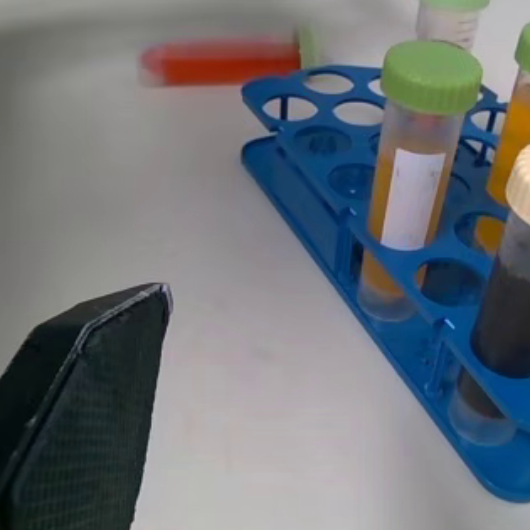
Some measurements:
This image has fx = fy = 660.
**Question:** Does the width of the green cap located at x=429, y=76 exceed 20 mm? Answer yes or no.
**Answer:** Yes.

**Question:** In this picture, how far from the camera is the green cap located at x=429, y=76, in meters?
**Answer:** 0.219 m.

